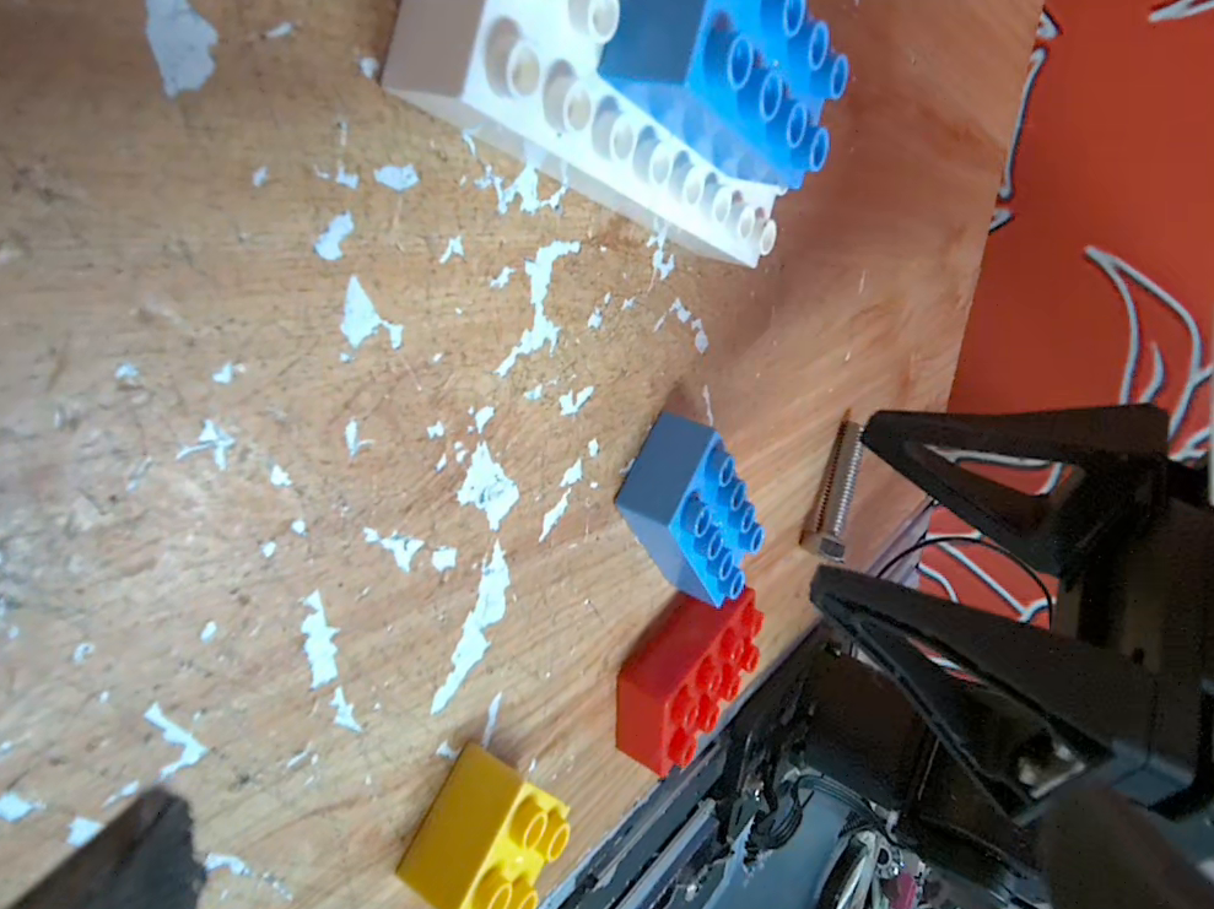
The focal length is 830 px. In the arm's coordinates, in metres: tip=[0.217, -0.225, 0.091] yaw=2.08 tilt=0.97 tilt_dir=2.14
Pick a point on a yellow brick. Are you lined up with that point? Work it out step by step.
Yellow brick: at (492, 834)
Going straight down, the gripper lands at: (213, 585)
Error right in the image ≈ 0.041 m
Error up in the image ≈ -0.086 m
Image right, in the arm's axes = (cos(yaw), sin(yaw)) = (cos(2.08), sin(2.08)) = (-0.487, 0.873)
Image up, in the arm's axes = (-sin(yaw), cos(yaw)) = (-0.873, -0.487)
Move = error right * image right + error up * image up = 0.041 * (-0.487, 0.873) + (-0.086) * (-0.873, -0.487) = (0.055, 0.078) m
Goal = tip + move = (0.217, -0.225) + (0.055, 0.078) = (0.272, -0.147) m
Distance to move = sqrt(0.055^2 + 0.078^2) = 0.095 m
Lined up (within 0.02 m)? 0.095 >= 0.02, so no
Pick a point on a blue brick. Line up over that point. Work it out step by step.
Blue brick: at (721, 53)
Going straight down, the gripper lands at: (213, 585)
Error right in the image ≈ 0.083 m
Error up in the image ≈ 0.072 m
Image right, in the arm's axes = (cos(yaw), sin(yaw)) = (cos(2.08), sin(2.08)) = (-0.487, 0.873)
Image up, in the arm's axes = (-sin(yaw), cos(yaw)) = (-0.873, -0.487)
Move = error right * image right + error up * image up = 0.083 * (-0.487, 0.873) + 0.072 * (-0.873, -0.487) = (-0.103, 0.037) m
Goal = tip + move = (0.217, -0.225) + (-0.103, 0.037) = (0.114, -0.188) m
Distance to move = sqrt((-0.103)^2 + 0.037^2) = 0.109 m
Already lined up (within 0.02 m)? 0.109 >= 0.02, so no
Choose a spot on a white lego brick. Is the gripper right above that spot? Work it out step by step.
White lego brick: at (508, 11)
Going straight down, the gripper lands at: (213, 585)
Error right in the image ≈ 0.053 m
Error up in the image ≈ 0.079 m
Image right, in the arm's axes = (cos(yaw), sin(yaw)) = (cos(2.08), sin(2.08)) = (-0.487, 0.873)
Image up, in the arm's axes = (-sin(yaw), cos(yaw)) = (-0.873, -0.487)
Move = error right * image right + error up * image up = 0.053 * (-0.487, 0.873) + 0.079 * (-0.873, -0.487) = (-0.095, 0.008) m
Goal = tip + move = (0.217, -0.225) + (-0.095, 0.008) = (0.122, -0.217) m
Distance to move = sqrt((-0.095)^2 + 0.008^2) = 0.095 m
Lined up (within 0.02 m)? 0.095 >= 0.02, so no
